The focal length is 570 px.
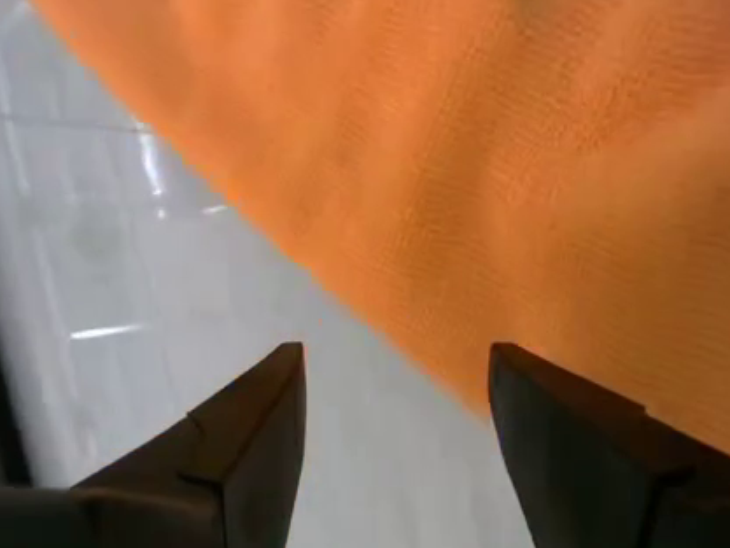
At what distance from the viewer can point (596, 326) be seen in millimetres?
122

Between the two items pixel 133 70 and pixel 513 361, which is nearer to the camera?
pixel 513 361

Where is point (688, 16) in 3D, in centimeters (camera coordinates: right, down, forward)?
(5.9, -4.7, 10.3)

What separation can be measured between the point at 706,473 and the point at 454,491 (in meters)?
0.099

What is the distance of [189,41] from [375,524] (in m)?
0.158

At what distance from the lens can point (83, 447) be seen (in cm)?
26.1

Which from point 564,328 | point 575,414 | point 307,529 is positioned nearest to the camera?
point 575,414

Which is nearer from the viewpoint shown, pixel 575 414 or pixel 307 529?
pixel 575 414

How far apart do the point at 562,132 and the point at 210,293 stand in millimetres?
123

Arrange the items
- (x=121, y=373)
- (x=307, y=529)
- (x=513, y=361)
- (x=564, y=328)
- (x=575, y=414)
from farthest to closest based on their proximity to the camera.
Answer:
(x=121, y=373)
(x=307, y=529)
(x=564, y=328)
(x=513, y=361)
(x=575, y=414)

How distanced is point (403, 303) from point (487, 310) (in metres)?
0.023

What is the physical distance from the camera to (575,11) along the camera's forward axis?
0.372ft

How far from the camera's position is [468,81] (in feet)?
0.421

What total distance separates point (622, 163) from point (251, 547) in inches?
3.80

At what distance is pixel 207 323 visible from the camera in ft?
0.639

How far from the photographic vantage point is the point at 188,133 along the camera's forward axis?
0.183 metres

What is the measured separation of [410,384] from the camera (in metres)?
0.152

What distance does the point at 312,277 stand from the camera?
6.48 inches

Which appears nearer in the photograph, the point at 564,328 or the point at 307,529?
the point at 564,328

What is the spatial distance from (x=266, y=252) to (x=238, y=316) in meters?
0.026

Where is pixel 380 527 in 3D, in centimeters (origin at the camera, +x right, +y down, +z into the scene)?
(0.5, 7.5, 16.8)

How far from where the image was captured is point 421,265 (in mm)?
144

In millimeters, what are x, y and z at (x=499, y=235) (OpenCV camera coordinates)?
(31, -9, 131)
